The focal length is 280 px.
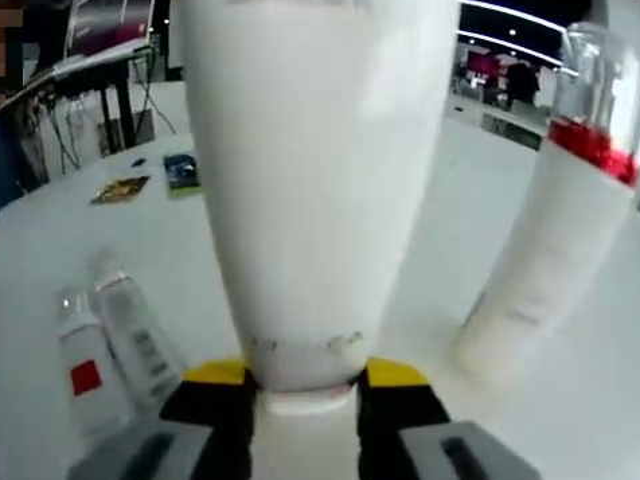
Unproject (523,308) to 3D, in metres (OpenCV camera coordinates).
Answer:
(0.082, 0.028, 0.089)

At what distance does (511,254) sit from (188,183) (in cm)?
29.4

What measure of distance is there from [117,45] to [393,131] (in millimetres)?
695

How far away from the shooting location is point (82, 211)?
227mm

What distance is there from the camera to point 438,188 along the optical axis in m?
0.32

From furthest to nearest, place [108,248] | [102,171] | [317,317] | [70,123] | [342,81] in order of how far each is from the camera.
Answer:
[70,123]
[102,171]
[108,248]
[317,317]
[342,81]

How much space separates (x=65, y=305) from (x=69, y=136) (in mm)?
1736

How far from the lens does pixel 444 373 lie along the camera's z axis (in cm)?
12.9

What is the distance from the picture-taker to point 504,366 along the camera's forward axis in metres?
0.11

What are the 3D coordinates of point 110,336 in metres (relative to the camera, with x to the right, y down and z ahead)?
(-0.094, 0.045, 0.097)

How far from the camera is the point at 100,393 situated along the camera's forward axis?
74 mm

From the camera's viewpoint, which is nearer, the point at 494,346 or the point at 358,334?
the point at 358,334

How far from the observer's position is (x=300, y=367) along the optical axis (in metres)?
0.07

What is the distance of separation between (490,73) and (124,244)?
182.27 inches

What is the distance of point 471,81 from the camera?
330.6cm

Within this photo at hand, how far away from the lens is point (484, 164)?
17.17 inches

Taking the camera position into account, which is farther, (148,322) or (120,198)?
(120,198)

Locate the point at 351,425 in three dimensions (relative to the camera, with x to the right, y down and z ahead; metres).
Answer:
(0.015, 0.083, 0.106)

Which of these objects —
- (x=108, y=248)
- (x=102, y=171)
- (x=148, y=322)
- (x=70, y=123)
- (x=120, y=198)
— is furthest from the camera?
(x=70, y=123)

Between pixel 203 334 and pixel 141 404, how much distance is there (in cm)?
6.2

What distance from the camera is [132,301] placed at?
115 millimetres

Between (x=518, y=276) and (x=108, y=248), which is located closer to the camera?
(x=518, y=276)

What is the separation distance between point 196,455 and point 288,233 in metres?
0.05
